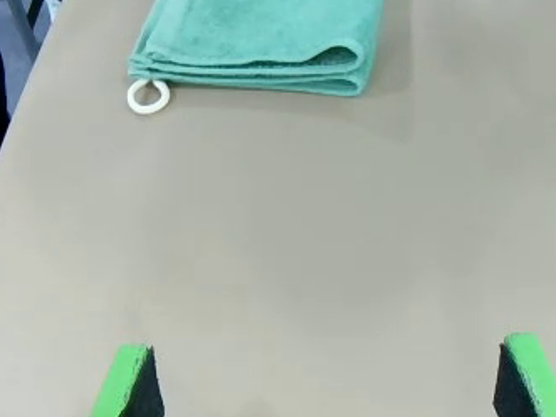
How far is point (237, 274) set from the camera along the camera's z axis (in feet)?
1.176

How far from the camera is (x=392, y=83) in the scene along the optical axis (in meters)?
0.406

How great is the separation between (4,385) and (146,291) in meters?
0.111

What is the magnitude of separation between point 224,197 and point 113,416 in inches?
10.97

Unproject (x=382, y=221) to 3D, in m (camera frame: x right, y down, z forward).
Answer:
(0.062, 0.008, 0.363)

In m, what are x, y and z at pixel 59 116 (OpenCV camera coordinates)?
(-0.161, -0.066, 0.426)

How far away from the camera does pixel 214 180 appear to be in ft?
1.273

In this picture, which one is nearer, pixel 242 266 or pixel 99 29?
pixel 242 266

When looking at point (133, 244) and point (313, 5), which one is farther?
point (313, 5)

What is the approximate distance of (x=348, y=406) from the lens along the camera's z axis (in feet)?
1.043

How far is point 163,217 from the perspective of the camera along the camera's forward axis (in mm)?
380

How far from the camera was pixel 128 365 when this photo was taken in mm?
122

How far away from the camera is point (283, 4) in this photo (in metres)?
0.447

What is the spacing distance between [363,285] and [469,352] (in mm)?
72

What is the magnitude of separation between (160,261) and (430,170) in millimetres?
177

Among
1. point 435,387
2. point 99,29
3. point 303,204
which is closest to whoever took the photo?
point 435,387

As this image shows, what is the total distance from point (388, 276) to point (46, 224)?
224 millimetres

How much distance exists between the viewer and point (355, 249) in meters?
0.357

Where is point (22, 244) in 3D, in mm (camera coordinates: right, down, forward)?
(-171, 25, 384)

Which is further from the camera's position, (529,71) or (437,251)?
(529,71)

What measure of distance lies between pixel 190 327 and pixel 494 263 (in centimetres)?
18.2

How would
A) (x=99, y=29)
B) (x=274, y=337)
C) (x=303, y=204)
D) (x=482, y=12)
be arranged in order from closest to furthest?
(x=274, y=337) < (x=303, y=204) < (x=482, y=12) < (x=99, y=29)

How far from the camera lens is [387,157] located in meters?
0.381
